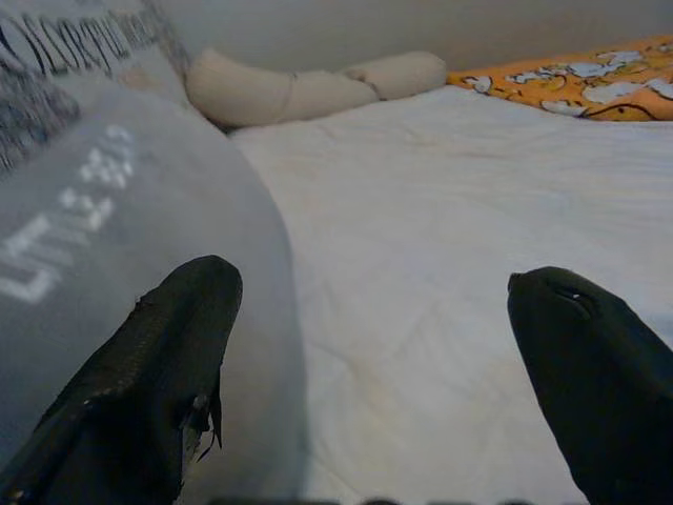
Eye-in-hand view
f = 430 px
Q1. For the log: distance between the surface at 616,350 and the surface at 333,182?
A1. About 681 mm.

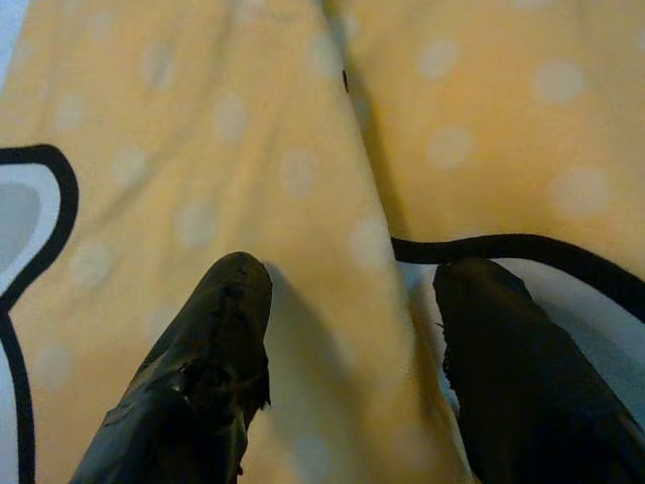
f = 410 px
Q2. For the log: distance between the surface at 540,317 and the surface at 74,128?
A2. About 145 mm.

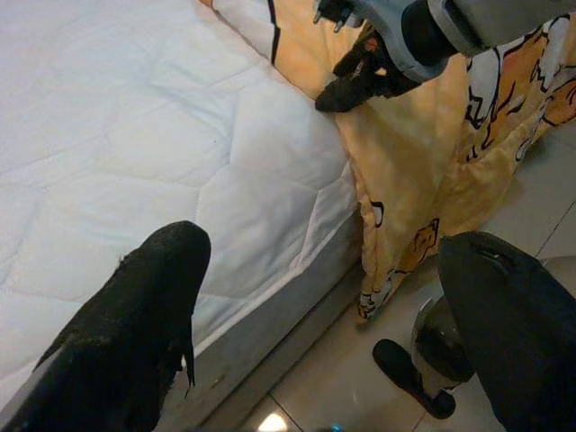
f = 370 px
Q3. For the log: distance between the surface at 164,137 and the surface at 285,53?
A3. About 145 mm.

